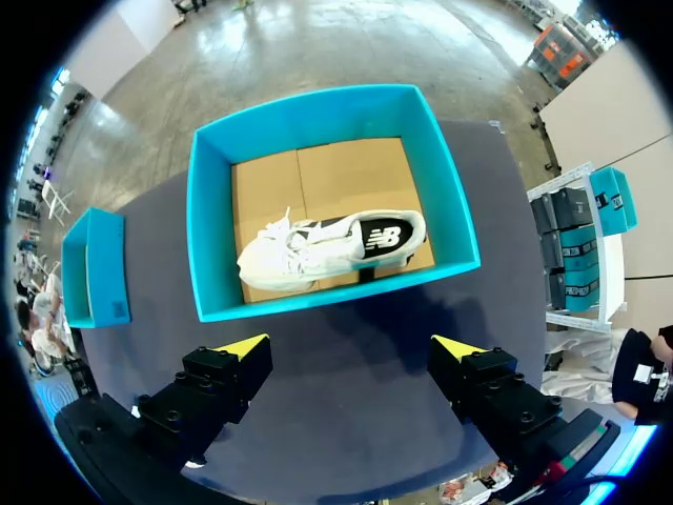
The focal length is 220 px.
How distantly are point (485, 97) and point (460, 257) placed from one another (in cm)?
209.0

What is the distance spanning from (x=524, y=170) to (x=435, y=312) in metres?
1.735

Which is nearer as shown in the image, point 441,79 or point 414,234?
point 414,234

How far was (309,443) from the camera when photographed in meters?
0.352

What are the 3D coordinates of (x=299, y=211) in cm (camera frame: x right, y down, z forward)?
(-9.3, -8.4, 38.3)

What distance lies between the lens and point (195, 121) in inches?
48.02

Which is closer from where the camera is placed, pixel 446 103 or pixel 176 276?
pixel 176 276

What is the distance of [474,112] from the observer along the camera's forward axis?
1306mm

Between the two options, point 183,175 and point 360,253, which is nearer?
point 360,253

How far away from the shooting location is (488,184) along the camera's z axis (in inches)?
16.06

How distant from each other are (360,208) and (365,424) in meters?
0.429

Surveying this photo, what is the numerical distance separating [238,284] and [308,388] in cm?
23.5

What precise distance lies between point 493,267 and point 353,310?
30.1 centimetres

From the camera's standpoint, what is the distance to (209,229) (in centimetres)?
28.8

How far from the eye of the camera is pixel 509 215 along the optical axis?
404 mm

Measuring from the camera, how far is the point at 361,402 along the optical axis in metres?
0.365

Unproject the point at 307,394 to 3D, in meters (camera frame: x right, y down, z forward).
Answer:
(-0.084, 0.260, 0.363)

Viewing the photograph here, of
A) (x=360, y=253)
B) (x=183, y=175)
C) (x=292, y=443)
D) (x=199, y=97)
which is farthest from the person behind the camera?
(x=199, y=97)

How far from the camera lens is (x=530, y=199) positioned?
102.0 centimetres

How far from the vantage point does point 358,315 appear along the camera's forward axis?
378 mm

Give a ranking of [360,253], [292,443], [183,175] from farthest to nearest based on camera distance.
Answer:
[183,175] > [292,443] > [360,253]

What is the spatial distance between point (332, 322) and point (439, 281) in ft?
0.680

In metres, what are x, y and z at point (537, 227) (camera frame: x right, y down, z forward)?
(1.156, -0.192, 1.001)
